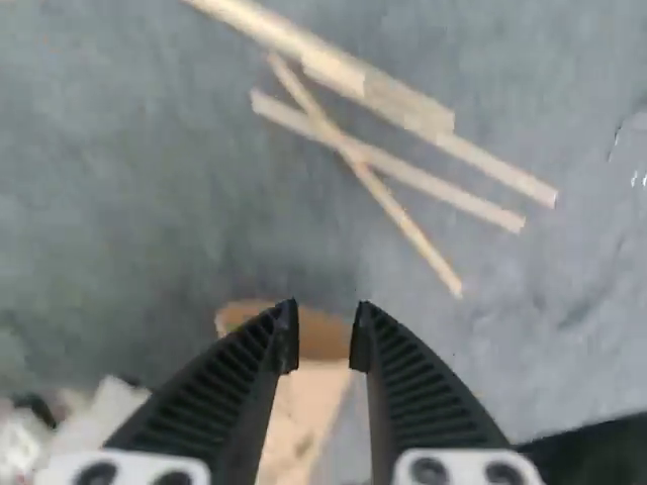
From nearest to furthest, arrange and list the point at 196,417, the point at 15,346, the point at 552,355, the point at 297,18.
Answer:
the point at 196,417, the point at 15,346, the point at 297,18, the point at 552,355

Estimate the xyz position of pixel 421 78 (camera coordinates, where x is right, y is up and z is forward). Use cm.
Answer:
(5.5, 10.3, 28.6)

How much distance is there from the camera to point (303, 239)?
26.9 centimetres

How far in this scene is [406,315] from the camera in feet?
0.956

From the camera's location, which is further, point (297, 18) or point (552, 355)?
point (552, 355)

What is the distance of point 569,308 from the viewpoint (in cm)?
32.8

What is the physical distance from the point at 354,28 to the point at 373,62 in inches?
0.87

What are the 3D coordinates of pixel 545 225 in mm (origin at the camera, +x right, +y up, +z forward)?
(147, 12, 318)

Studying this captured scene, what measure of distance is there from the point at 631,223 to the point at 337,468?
0.274 m

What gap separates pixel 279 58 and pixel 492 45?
144mm

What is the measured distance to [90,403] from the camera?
0.240 metres

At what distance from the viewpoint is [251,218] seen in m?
0.259

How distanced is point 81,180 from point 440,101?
8.37 inches

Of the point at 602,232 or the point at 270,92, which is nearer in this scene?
the point at 270,92

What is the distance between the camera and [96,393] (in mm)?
240

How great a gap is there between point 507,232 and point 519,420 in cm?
13.3

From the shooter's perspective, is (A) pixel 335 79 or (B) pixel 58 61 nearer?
(B) pixel 58 61

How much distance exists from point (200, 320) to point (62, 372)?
72 mm

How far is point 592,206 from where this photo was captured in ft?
1.083

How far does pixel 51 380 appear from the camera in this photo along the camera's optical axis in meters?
0.234

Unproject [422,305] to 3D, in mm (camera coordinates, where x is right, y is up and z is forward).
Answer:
(57, -41, 294)

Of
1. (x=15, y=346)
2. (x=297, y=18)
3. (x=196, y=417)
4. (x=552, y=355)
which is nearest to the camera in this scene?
(x=196, y=417)

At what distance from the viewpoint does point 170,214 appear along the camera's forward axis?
24.6 centimetres
